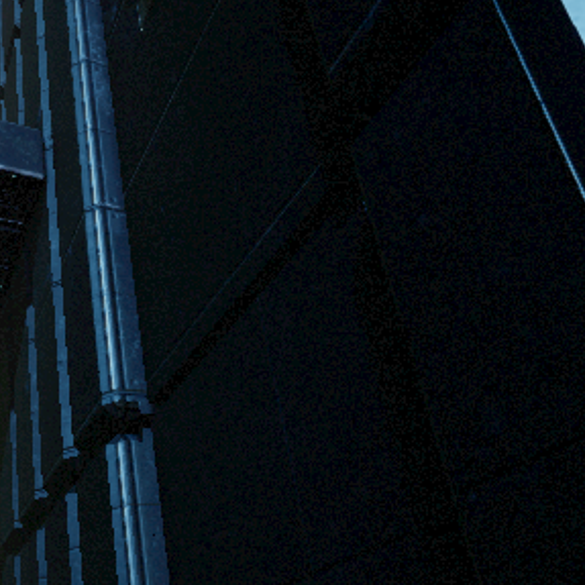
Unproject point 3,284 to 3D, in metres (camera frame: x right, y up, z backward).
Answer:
(-3.15, 0.06, -6.95)

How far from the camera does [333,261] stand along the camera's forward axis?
255 cm

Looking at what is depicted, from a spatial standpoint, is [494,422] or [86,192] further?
[86,192]

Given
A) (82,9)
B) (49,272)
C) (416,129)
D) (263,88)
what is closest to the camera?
(416,129)

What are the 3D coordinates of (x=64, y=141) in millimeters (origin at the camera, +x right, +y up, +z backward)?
(-1909, 1196, -5575)

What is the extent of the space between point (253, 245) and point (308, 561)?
1.44 metres

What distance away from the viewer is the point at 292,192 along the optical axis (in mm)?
2872

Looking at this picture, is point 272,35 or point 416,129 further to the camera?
point 272,35

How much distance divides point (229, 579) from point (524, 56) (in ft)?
7.55

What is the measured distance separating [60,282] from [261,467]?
3351 millimetres

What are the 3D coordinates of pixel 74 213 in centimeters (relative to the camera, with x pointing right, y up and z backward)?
(-168, 57, -506)

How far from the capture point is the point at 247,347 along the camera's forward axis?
2.99m

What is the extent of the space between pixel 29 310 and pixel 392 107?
5.08 metres

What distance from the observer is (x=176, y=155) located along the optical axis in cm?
402

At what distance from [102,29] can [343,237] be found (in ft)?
14.3

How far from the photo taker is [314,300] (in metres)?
2.61

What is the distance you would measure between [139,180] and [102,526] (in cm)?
229

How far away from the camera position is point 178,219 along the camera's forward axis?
3.87 m

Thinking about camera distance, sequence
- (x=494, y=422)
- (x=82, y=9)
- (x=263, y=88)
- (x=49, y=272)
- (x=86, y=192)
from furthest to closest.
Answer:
(x=82, y=9)
(x=49, y=272)
(x=86, y=192)
(x=263, y=88)
(x=494, y=422)

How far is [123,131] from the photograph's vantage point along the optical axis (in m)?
4.95

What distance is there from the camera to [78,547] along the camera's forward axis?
4.21 m

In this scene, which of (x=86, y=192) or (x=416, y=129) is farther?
(x=86, y=192)

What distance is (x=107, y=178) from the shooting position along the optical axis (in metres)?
4.99
